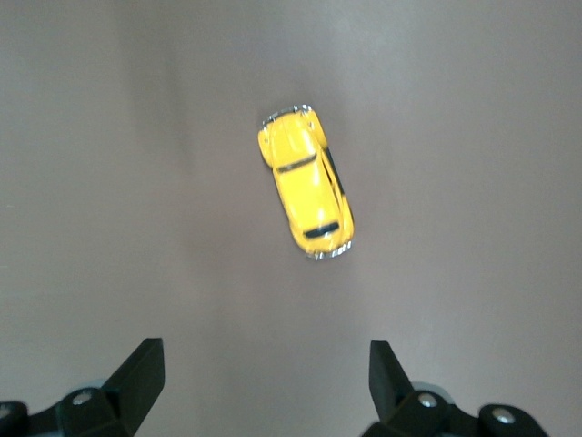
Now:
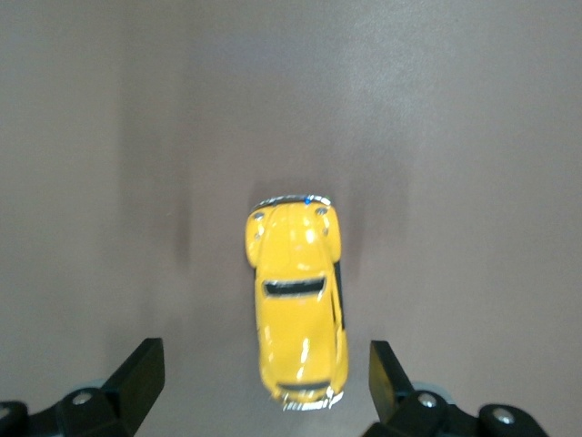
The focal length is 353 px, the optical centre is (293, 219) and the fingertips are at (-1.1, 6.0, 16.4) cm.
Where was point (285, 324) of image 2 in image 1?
[297, 187]
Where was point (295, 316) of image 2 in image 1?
[301, 180]
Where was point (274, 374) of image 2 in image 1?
[298, 223]
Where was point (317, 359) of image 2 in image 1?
[325, 205]
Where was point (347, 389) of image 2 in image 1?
[356, 237]
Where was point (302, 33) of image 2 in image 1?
out of view
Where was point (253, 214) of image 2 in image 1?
[259, 126]
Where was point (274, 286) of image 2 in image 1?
[284, 167]
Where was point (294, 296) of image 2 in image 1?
[297, 168]
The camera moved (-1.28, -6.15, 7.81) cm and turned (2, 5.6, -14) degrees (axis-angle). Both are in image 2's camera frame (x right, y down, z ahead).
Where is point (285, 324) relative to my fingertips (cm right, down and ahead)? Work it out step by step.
Same point in image 1: (297, 187)
Lens distortion: small
Without the rotation = (297, 187) rotated by (-2, -5.6, 14) degrees = (269, 197)
Parallax in y = 197 - 324 = -127 px
Pixels from centre = 197 - 219 = -22 px
Depth = (focal length * move down - pixels from centre * move ahead) / parallax = (353 * (-6.15) - (-22) * 7.81) / (-127) = (-2170.95 - (-171.82)) / (-127) = -1999.13 / (-127) = 15.7 cm
Right of the camera = (x - centre x) * depth / focal length = (285 - 293) * 15.7 / 353 = -0.4 cm
Down from the camera = (y - centre y) * depth / focal length = (324 - 219) * 15.7 / 353 = 4.7 cm
From the fingertips = (right, down, depth) - fingertips = (-0.4, 4.7, 15.7) - (-1.1, 6.0, 16.4) = (0.7, -1.3, -0.7) cm
Would closing now pinch that exact spot? maybe
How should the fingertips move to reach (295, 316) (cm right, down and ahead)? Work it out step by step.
Same point in image 1: (301, 180)
Lens distortion: small
Without the rotation = (301, 180) rotated by (-2, -5.6, 14) degrees = (275, 191)
Parallax in y = 191 - 316 = -125 px
Pixels from centre = 191 - 219 = -28 px
Depth = (focal length * move down - pixels from centre * move ahead) / parallax = (353 * (-6.15) - (-28) * 7.81) / (-125) = (-2170.95 - (-218.68)) / (-125) = -1952.27 / (-125) = 15.6 cm
Right of the camera = (x - centre x) * depth / focal length = (295 - 293) * 15.6 / 353 = 0.1 cm
Down from the camera = (y - centre y) * depth / focal length = (316 - 219) * 15.6 / 353 = 4.3 cm
From the fingertips = (right, down, depth) - fingertips = (0.1, 4.3, 15.6) - (-1.1, 6.0, 16.4) = (1.2, -1.7, -0.8) cm
Would closing now pinch that exact spot? maybe
